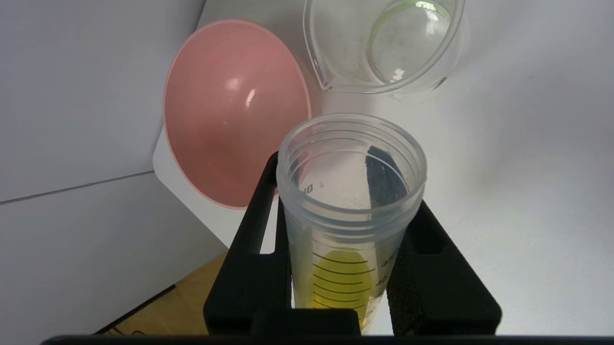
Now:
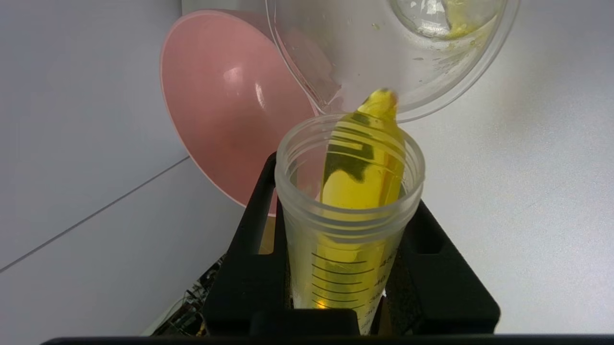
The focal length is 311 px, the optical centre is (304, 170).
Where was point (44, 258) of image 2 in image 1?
out of view
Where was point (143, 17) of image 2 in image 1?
[165, 21]
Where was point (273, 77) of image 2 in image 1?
[266, 93]
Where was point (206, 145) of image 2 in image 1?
[192, 135]
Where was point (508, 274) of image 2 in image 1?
hidden
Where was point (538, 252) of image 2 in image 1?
hidden
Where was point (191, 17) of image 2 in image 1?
[228, 14]
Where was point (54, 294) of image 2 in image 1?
out of view
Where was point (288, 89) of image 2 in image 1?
[276, 105]
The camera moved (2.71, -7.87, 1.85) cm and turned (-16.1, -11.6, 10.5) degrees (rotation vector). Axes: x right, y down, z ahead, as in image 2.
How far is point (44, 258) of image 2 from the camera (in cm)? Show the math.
In image 1: out of view, so can't triangulate
Depth ≈ 31.6 cm
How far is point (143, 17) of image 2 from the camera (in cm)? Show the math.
In image 1: (165, 21)
Lens distortion: small
With the camera's turn undone = (165, 21) rotated by (16.1, 11.6, -10.5) degrees = (183, -60)
Parallax in y = -60 - 17 = -77 px
Pixels from centre = -60 - 170 = -230 px
Depth = (focal length × move down - pixels from centre × move ahead) / parallax = (311 × (-7.87) - (-230) × 1.85) / (-77) = (-2447.57 - (-425.5)) / (-77) = -2022.07 / (-77) = 26.3 cm
